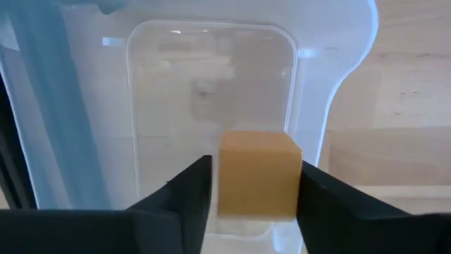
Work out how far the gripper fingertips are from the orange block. ~2.3 cm.
